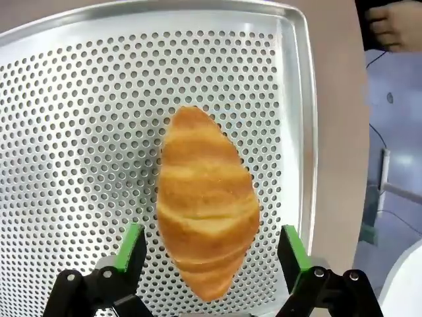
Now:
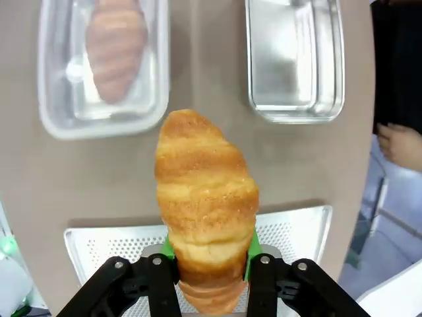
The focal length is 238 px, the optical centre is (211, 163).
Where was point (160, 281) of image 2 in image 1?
on the gripper
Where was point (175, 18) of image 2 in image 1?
out of view
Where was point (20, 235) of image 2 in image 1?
out of view
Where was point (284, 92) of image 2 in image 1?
out of view
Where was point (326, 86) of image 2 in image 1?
out of view
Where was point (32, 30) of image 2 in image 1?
out of view
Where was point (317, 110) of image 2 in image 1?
out of view
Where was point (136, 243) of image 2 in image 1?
out of view
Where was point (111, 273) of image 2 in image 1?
on the gripper
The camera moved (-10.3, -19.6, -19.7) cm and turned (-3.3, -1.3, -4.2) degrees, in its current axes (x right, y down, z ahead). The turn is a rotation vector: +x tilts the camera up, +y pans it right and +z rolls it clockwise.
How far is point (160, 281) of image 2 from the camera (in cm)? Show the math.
Same point in image 1: it moves with the camera, so can't triangulate
Estimated depth ≈ 8.6 cm
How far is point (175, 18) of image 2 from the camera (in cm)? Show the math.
Same point in image 1: out of view, so can't triangulate
Estimated depth ≈ 24.7 cm
